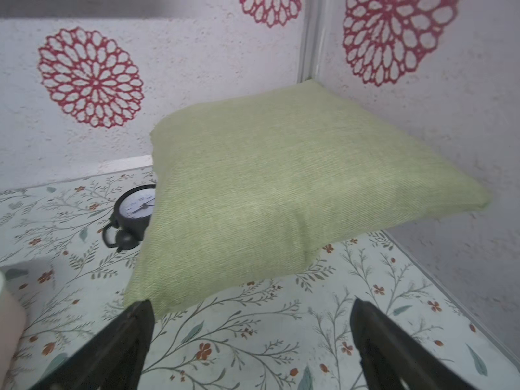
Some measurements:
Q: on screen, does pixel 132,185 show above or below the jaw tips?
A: Above.
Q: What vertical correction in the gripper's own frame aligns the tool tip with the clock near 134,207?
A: Down by 9.4 cm.
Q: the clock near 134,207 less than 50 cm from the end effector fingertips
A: Yes.
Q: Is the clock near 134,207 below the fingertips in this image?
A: No.
